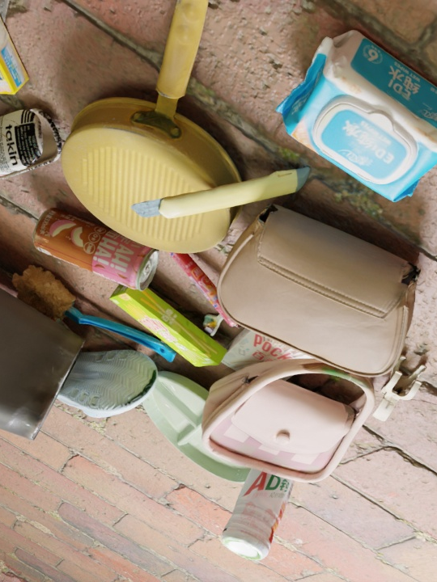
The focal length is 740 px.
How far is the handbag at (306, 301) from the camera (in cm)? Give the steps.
Opposite edges: (231, 251), (408, 330)
True size parallel to the image plane ≈ 20.2 cm
Size in pixels = √((408 - 231)² + (330 - 251)²) = 194 px
Distance = focal length · true size / size in pixels = 740 · 20.2 / 194 = 77.1 cm
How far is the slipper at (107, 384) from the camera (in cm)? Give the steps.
Opposite edges: (62, 384), (153, 384)
True size parallel to the image plane ≈ 13.9 cm
Size in pixels = 153 - 62 = 91 px
Distance = focal length · true size / size in pixels = 740 · 13.9 / 91 = 113.0 cm
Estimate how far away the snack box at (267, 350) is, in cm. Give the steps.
Opposite edges: (224, 365), (303, 352)
True size parallel to the image plane ≈ 10.3 cm
Size in pixels = √((303 - 224)² + (365 - 352)²) = 80 px
Distance = focal length · true size / size in pixels = 740 · 10.3 / 80 = 95.3 cm
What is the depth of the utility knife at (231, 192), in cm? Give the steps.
Opposite edges: (137, 215), (309, 175)
True size parallel to the image plane ≈ 16.9 cm
Size in pixels = √((309 - 137)² + (215 - 175)²) = 177 px
Distance = focal length · true size / size in pixels = 740 · 16.9 / 177 = 70.7 cm
